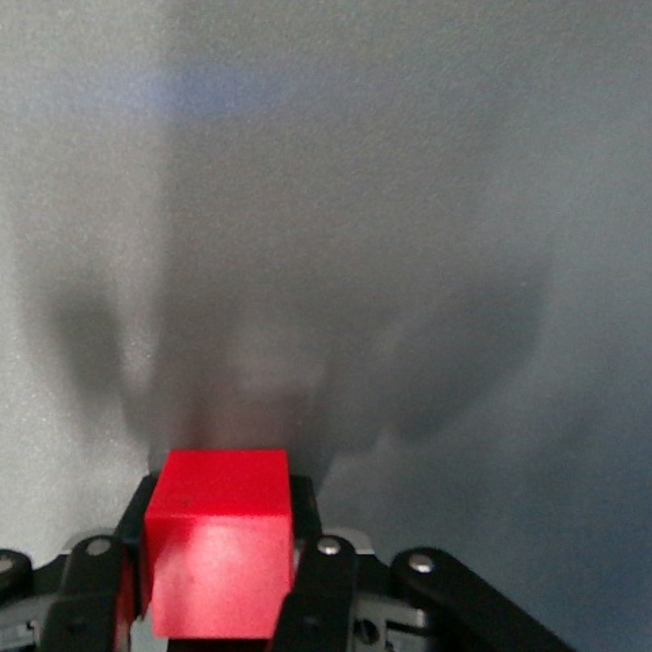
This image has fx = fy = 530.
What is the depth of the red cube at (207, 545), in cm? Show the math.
True size ≈ 3.3 cm
Endpoints: (144, 545), (294, 545)
Size in pixels = 294 − 144 = 150 px
Depth = focal length × true size / size in pixels = 530 × 3.3 / 150 = 11.7 cm
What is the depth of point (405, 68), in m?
0.121
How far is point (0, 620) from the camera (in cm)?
10.3
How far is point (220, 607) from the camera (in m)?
0.117
